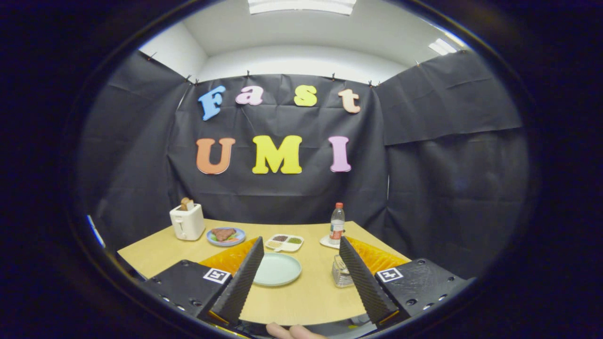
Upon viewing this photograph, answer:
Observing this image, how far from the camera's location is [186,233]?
48.0 centimetres

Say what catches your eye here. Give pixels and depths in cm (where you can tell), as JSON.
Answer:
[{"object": "divided dish", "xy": [284, 242], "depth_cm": 63.3}, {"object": "white toaster", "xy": [187, 221], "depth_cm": 49.5}, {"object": "pale green plate", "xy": [277, 269], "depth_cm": 41.6}, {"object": "wire cutlery holder", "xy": [341, 273]}, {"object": "table", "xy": [306, 301]}, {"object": "bottle", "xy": [337, 224], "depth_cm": 62.0}]

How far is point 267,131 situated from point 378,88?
1135mm

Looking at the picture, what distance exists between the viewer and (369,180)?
110.4cm

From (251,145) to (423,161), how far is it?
1.198 m

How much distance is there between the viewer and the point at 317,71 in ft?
3.574

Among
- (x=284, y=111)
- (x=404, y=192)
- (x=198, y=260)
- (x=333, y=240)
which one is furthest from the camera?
(x=284, y=111)

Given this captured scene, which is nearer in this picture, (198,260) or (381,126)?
(198,260)

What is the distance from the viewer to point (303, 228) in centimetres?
87.1

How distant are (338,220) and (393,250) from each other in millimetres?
312

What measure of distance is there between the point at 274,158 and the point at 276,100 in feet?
1.747

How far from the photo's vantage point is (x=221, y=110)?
0.976 meters

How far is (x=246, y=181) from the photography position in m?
1.009

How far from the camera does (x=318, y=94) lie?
1.102 m

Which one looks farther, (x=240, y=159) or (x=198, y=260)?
(x=240, y=159)

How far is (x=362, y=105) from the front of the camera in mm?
1125

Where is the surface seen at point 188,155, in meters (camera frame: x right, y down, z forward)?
(-0.907, -0.165, 0.906)

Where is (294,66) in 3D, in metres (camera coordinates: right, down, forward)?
(-0.108, -1.145, 1.063)
